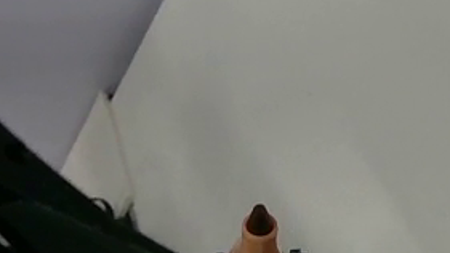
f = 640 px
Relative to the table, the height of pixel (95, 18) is 1.7 inches.
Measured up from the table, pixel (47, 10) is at 3.5 inches.
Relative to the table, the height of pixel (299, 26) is 0.0 inches.
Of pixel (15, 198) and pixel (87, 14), pixel (87, 14) is lower.
